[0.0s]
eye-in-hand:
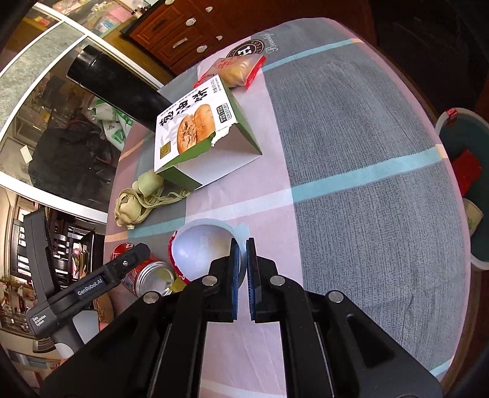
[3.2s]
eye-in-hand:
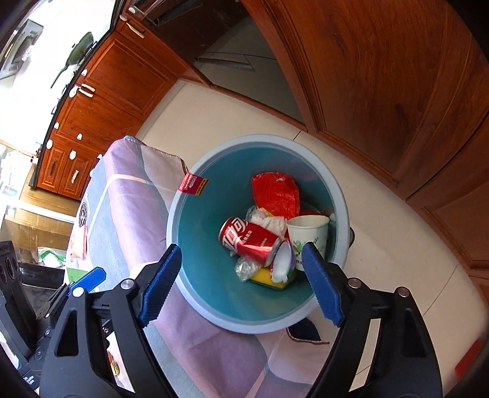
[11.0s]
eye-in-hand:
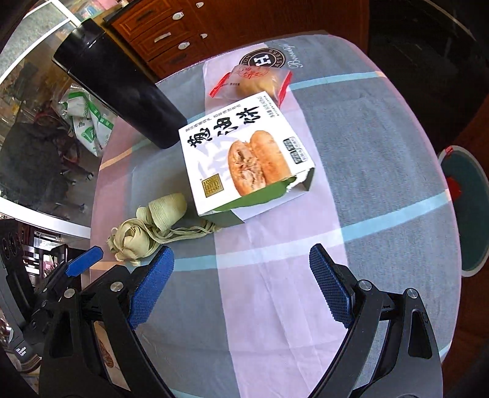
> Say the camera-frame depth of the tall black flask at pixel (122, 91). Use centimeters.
Seen from the camera, the tall black flask at pixel (122, 91) lies at a depth of 16.0 cm.
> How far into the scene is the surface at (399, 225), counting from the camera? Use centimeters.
The distance from the camera to the surface at (399, 225) comes out to 14.0 cm.
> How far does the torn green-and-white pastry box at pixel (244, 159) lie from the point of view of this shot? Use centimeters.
The z-distance from the camera to the torn green-and-white pastry box at pixel (244, 159) is 14.1 cm.
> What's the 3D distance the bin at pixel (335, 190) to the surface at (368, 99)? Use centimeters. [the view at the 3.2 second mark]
Taking depth into account, the bin at pixel (335, 190) and the surface at (368, 99) are 19.9 cm apart.
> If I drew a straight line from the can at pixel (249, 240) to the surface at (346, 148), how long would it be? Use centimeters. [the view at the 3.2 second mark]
The can at pixel (249, 240) and the surface at (346, 148) sit about 36.7 cm from each other.
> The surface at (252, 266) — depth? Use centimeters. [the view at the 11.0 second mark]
The surface at (252, 266) is at a depth of 17.9 cm.
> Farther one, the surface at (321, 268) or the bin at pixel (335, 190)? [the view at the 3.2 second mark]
Between the surface at (321, 268) and the bin at pixel (335, 190), the one lying at greater depth is the bin at pixel (335, 190).
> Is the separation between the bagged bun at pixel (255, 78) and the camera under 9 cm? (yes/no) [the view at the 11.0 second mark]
no
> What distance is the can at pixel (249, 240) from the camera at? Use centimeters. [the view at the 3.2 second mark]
The image puts the can at pixel (249, 240) at a depth of 28.9 cm.
